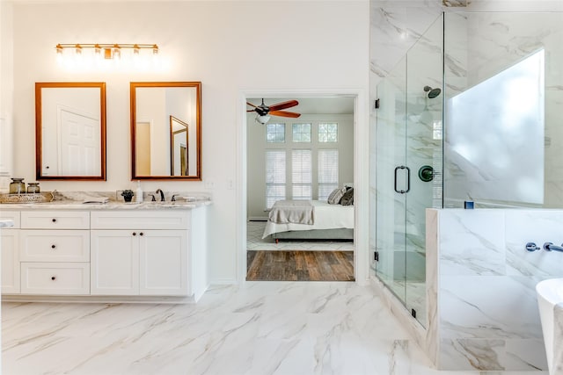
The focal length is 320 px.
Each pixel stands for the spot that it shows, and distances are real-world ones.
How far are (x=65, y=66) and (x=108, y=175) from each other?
45.5 inches

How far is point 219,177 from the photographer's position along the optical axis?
10.4 feet

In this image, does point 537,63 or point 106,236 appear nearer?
point 537,63

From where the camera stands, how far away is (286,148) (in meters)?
7.90

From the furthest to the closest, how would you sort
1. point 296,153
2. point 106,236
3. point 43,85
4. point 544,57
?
point 296,153 → point 43,85 → point 106,236 → point 544,57

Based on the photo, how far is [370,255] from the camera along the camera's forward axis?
320cm

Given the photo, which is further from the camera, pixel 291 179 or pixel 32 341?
pixel 291 179

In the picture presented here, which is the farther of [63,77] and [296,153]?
[296,153]

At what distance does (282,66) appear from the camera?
3150mm

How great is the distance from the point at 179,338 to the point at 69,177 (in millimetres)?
2080

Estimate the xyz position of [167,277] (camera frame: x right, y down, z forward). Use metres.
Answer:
(-0.94, 0.75, 2.60)

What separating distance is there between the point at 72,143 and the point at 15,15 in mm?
1401

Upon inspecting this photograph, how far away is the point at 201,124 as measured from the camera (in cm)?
316

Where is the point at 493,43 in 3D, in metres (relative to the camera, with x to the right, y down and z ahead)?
(1.63, -1.11, 2.42)

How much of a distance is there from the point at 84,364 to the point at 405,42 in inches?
144

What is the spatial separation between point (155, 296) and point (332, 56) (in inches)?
109

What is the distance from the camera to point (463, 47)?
2.26 metres

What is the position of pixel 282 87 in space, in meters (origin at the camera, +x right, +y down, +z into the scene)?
(0.01, -1.00, 3.15)

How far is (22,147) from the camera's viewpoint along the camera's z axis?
3.14 meters

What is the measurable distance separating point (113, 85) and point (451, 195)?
3154mm

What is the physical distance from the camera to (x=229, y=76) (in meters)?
3.16

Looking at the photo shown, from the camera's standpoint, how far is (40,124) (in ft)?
10.2

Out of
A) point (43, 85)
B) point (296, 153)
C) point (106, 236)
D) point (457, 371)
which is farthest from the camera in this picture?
point (296, 153)
